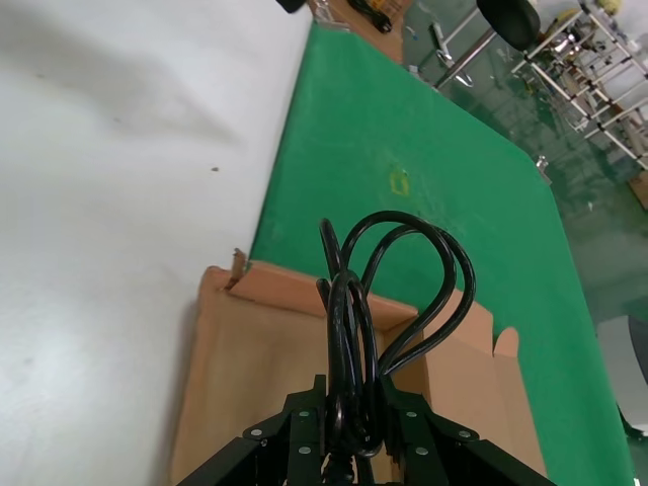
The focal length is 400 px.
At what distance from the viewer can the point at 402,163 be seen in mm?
576

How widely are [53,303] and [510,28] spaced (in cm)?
232.4

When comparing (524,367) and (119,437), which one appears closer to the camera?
(119,437)

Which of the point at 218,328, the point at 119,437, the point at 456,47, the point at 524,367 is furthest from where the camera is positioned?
the point at 456,47

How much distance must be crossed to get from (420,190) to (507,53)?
4286 mm

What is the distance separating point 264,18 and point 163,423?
0.543 meters

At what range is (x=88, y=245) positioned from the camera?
0.303m

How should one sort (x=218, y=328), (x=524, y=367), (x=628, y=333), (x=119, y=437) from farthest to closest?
(x=628, y=333)
(x=524, y=367)
(x=218, y=328)
(x=119, y=437)

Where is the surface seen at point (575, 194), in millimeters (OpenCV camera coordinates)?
(2029, -411, 3199)

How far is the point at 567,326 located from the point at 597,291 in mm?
2463

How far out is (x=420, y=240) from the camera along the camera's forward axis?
20.43 inches

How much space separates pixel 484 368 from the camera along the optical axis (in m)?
0.461

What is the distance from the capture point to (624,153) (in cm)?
444.3

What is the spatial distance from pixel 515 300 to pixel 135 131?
536 millimetres

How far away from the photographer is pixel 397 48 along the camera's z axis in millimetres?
1578

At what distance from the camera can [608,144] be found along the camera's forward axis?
4297 millimetres

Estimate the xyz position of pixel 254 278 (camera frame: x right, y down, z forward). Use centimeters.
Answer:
(-5.6, 2.6, 31.0)

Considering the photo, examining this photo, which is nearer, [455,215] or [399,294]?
[399,294]

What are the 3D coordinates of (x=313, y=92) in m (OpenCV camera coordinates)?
(-0.017, -0.208, 0.538)

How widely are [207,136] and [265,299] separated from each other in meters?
0.192

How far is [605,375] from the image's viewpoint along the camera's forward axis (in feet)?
1.971

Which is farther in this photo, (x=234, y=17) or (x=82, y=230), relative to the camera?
(x=234, y=17)

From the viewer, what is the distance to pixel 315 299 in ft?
1.127
